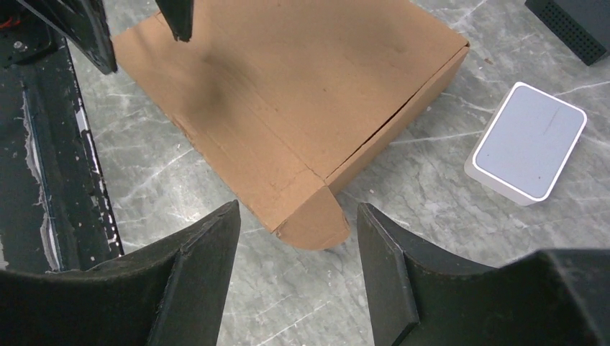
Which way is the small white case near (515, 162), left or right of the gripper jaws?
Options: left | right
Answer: right
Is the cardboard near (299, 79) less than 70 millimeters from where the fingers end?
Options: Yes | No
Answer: No
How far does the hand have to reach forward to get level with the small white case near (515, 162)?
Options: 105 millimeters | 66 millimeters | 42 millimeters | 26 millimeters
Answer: 105 millimeters
